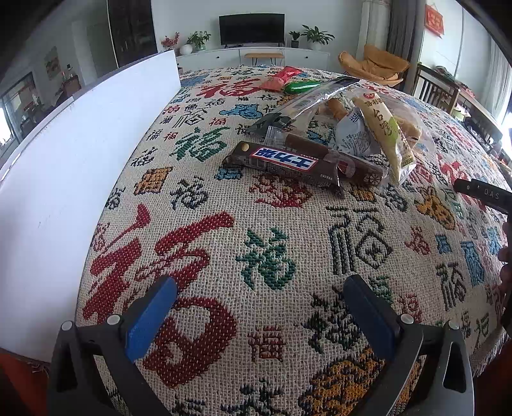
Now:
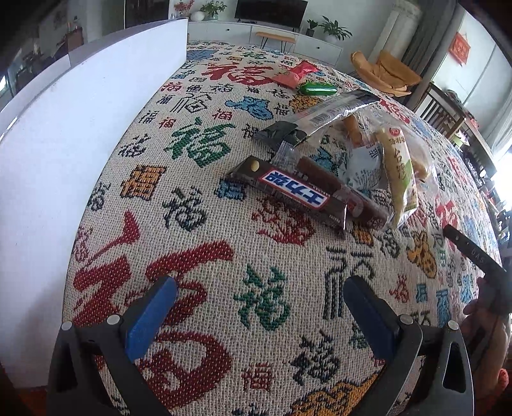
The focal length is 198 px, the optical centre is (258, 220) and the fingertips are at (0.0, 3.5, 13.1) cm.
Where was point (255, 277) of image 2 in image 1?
[256, 238]
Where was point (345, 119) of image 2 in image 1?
[328, 103]
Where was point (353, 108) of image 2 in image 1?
[333, 91]
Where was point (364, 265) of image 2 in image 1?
[370, 219]
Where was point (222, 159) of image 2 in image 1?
[219, 153]
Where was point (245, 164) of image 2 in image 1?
[237, 148]
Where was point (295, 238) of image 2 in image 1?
[293, 202]
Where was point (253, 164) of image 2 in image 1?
[243, 146]
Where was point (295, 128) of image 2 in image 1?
[279, 115]
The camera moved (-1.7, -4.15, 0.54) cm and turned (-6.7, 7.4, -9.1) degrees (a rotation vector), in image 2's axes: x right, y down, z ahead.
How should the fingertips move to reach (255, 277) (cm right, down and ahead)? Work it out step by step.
Match in image 1: (256, 238)
Lens distortion: small
Without the rotation = (256, 238) rotated by (6.7, -7.4, 9.1) degrees = (229, 212)
Shift in y = 212 − 277 = -65 px
Pixels from centre = 212 − 220 = -8 px
Depth = (focal length × move down − pixels from centre × move ahead) ÷ shift = (198 × (-4.15) − (-8) × 0.54) ÷ (-65) = (-821.7 − (-4.32)) ÷ (-65) = -817.38 ÷ (-65) = 12.6 cm
Right of the camera = (x − centre x) × depth ÷ focal length = (255 − 258) × 12.6 ÷ 198 = -0.2 cm
Down from the camera = (y − centre y) × depth ÷ focal length = (277 − 220) × 12.6 ÷ 198 = 3.6 cm
From the fingertips = (right, down, depth) − fingertips = (-0.2, 3.6, 12.6) − (0.0, 3.5, 13.1) = (-0.2, 0.1, -0.5) cm
Would the fingertips close on that exact spot? yes
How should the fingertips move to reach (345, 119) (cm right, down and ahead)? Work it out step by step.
Match in image 1: (328, 103)
Lens distortion: too large to triangulate
Estimated depth ≈ 22.1 cm
Right of the camera ≈ 11.6 cm
Down from the camera ≈ -13.5 cm
From the fingertips = (right, down, depth) − fingertips = (11.6, -13.5, 22.1) − (0.0, 3.5, 13.1) = (11.6, -17.0, 9.0) cm
Would the fingertips close on that exact spot? no
